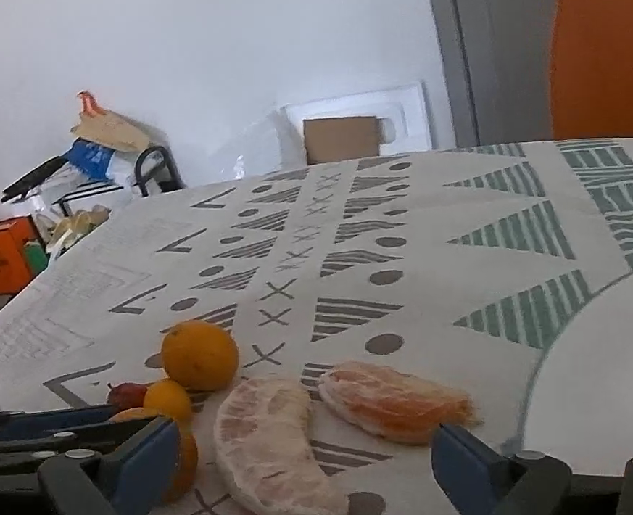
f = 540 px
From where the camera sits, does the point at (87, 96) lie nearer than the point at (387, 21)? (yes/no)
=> no
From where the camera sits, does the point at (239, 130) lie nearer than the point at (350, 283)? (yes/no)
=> no
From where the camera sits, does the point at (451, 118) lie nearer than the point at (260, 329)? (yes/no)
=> no
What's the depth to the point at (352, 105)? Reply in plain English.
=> Around 1.69 meters.
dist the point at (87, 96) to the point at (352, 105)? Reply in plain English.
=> It's about 1.00 meters.
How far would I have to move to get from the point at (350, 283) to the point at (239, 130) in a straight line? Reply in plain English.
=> About 1.62 meters, straight-line.
